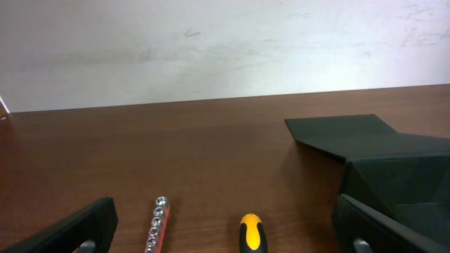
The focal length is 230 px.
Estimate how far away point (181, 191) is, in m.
0.332
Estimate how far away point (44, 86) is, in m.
0.555
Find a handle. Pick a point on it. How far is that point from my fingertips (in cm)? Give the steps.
Where the fingertips would meet: at (223, 208), depth ≈ 9.5 cm
Handle: at (252, 235), depth ≈ 23.4 cm
Forward = object depth - fingertip depth = 23.4 - 9.5 = 13.9 cm
Right of the fingertips ≈ 2.8 cm
Down from the fingertips ≈ 7.7 cm
Straight-line distance = √(forward² + right² + down²) = √(13.9² + 2.8² + 7.7²) = 16.1 cm
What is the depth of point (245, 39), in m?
0.544
